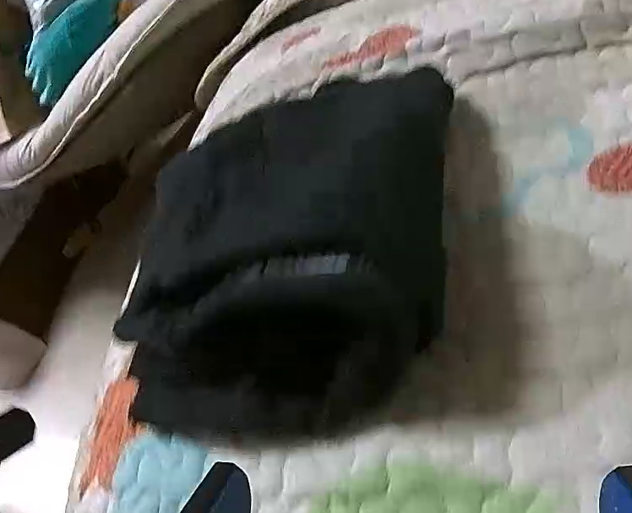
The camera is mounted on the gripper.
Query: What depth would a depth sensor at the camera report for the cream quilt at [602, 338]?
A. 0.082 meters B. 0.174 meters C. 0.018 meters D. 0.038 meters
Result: B
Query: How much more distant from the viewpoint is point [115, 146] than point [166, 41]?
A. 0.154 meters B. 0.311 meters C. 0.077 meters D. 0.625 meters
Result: A
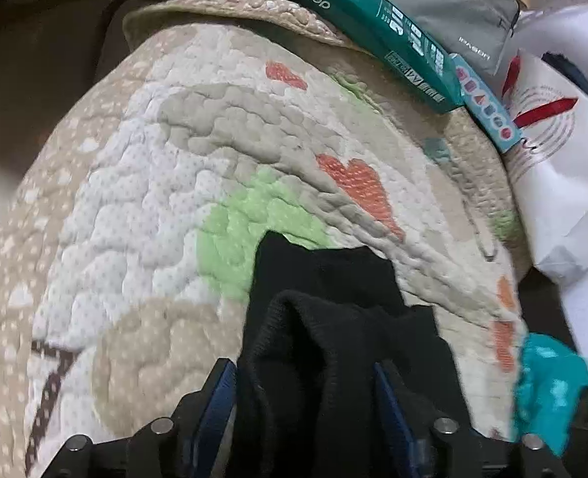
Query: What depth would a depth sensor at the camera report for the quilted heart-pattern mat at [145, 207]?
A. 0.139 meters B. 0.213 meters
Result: A
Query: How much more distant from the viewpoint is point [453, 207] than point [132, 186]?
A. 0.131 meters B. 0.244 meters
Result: B
